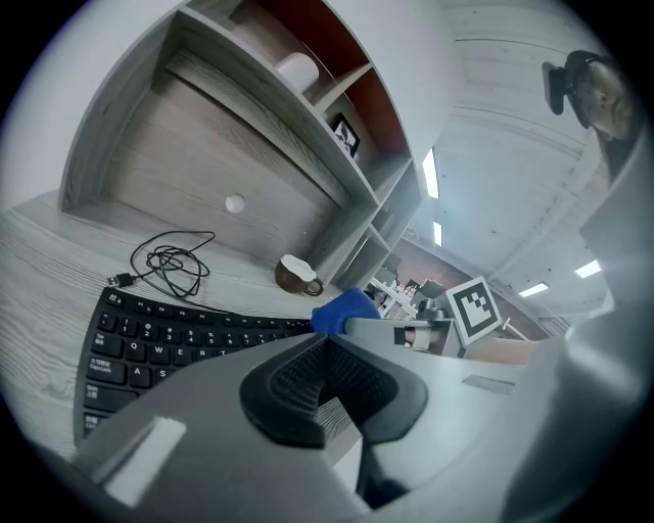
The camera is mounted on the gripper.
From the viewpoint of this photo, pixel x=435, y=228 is 318.1 cm away.
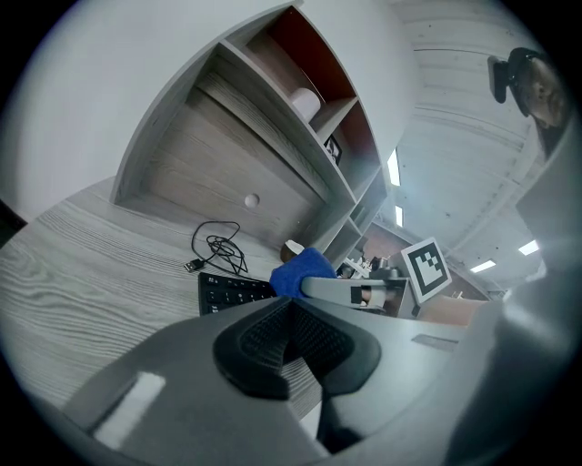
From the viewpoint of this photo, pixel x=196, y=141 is 26.5 cm away.
